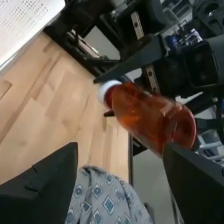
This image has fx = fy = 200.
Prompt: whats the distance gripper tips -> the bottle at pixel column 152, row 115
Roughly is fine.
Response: 33 mm

